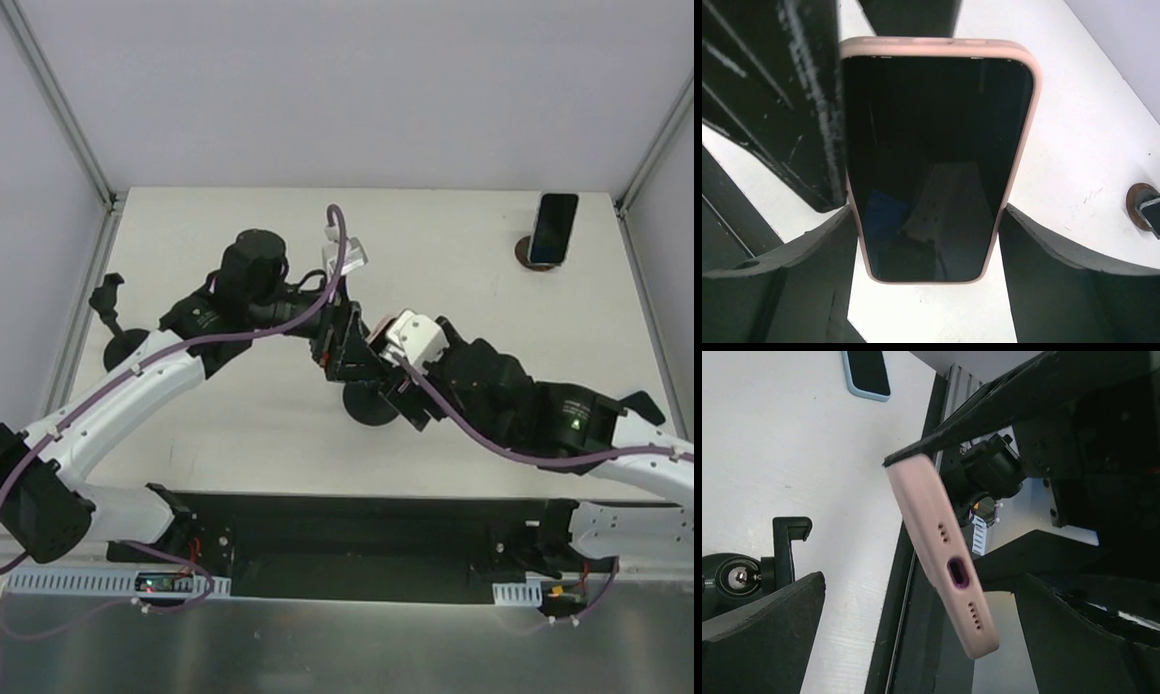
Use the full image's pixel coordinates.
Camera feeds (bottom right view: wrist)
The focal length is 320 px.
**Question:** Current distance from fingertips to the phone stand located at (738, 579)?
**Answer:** The gap is 0.12 meters.

